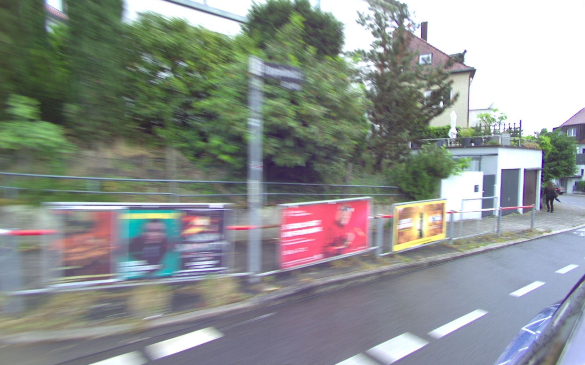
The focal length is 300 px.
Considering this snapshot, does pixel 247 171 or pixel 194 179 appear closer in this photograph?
pixel 194 179

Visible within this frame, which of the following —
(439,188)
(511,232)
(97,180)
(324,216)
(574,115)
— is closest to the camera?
(324,216)

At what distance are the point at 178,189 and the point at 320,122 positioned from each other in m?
3.01

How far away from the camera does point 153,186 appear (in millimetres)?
5538

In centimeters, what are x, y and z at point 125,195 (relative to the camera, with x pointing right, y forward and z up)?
(-288, 534, -27)

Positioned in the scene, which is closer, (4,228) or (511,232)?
(4,228)

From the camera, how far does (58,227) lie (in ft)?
10.4

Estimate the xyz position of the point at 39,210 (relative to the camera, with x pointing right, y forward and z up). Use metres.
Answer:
(-4.04, 4.91, -0.49)

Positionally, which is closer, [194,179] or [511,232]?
[194,179]

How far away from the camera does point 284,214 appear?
415 cm

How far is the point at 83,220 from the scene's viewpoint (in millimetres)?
3229

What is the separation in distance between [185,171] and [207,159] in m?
1.09

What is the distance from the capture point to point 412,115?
884 centimetres

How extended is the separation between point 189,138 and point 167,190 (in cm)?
207

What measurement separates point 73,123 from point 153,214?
406 centimetres

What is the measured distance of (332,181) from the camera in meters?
8.33

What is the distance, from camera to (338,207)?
188 inches

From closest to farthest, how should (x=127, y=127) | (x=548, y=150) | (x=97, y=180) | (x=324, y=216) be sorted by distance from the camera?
(x=324, y=216), (x=97, y=180), (x=127, y=127), (x=548, y=150)

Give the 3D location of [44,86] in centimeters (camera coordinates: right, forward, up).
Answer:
(-536, 663, 196)

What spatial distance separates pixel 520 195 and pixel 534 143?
3093 millimetres

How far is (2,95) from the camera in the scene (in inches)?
216

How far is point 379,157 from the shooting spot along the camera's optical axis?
984 cm

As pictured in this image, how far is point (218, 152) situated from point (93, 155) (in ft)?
7.86
